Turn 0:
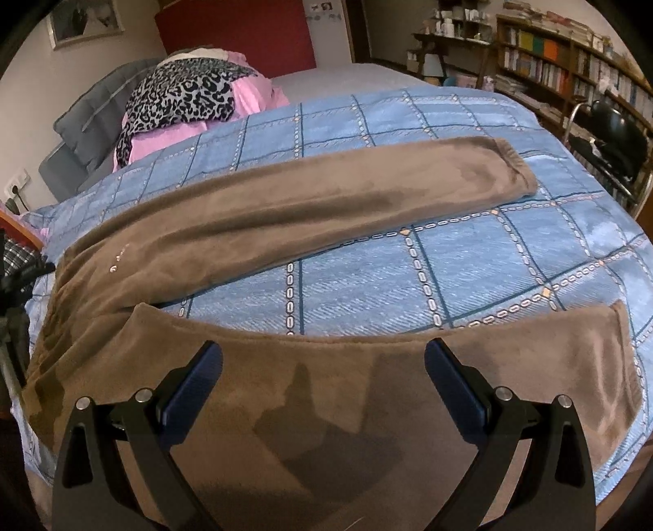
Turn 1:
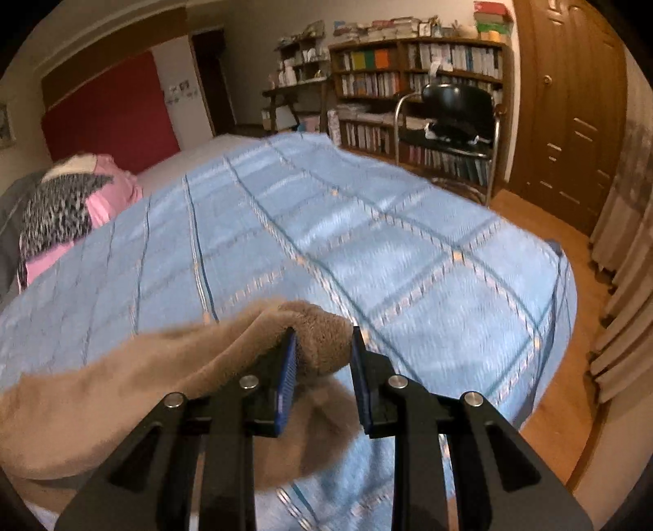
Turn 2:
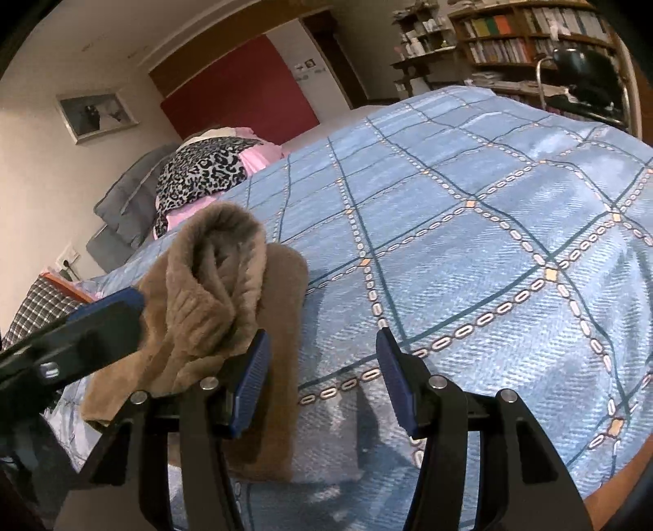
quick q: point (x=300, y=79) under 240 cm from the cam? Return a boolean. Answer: False
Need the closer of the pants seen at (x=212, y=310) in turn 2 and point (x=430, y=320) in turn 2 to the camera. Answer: The pants seen at (x=212, y=310) in turn 2
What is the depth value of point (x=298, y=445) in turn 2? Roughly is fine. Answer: Approx. 14 cm
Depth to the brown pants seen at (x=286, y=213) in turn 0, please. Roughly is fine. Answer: Approx. 30 cm
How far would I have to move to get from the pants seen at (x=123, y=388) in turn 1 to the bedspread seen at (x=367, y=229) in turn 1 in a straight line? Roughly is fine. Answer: Approx. 33 cm
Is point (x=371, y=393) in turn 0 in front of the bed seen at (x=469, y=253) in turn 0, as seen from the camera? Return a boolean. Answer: True
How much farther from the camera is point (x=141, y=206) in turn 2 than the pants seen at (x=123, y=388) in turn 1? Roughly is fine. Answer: 123 cm
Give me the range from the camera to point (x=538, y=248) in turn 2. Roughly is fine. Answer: Approx. 14 cm
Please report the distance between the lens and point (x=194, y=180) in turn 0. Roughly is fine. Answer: Approx. 44 cm
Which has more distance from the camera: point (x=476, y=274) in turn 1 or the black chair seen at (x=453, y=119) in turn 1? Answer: The black chair seen at (x=453, y=119) in turn 1
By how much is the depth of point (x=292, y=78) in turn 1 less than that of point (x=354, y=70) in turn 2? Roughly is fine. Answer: 200 cm
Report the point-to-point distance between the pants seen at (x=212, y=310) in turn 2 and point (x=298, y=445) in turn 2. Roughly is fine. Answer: Approx. 11 cm
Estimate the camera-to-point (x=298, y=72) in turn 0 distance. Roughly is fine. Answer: Approx. 193 cm
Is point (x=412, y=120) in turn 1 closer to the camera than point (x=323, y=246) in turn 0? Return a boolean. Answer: False
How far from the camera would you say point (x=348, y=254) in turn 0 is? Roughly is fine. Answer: Approx. 27 cm
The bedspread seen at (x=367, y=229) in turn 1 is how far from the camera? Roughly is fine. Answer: Approx. 31 cm
